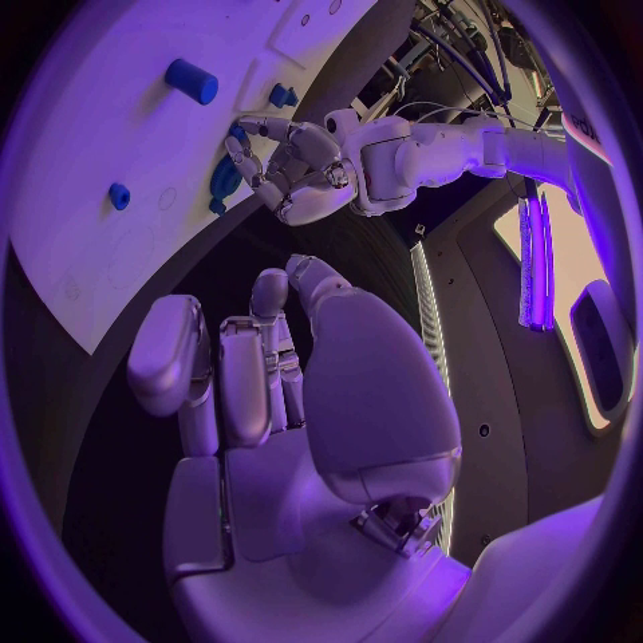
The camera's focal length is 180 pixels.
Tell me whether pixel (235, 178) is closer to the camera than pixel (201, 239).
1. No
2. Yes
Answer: 2.
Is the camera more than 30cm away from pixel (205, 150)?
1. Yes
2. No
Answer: 2.
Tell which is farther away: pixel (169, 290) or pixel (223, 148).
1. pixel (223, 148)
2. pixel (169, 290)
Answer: 2.
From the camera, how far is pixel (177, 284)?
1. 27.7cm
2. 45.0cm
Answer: 1.
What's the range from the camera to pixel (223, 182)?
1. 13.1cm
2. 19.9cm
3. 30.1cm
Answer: 2.
